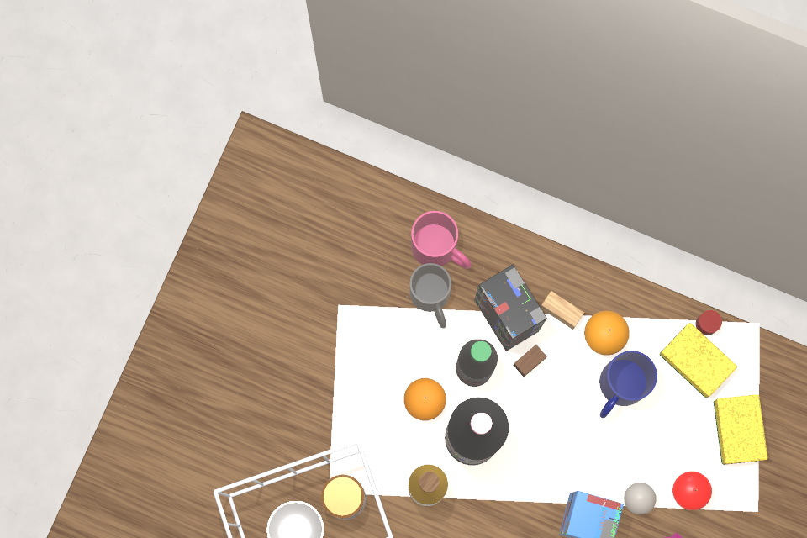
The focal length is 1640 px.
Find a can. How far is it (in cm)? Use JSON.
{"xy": [343, 497], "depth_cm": 249.9}
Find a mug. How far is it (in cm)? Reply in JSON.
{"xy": [430, 289], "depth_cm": 267.2}
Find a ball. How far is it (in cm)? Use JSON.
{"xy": [640, 498], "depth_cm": 257.0}
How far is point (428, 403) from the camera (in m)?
2.584
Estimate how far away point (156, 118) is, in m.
3.581
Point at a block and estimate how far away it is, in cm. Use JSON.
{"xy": [561, 310], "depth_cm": 263.8}
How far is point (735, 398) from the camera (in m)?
2.612
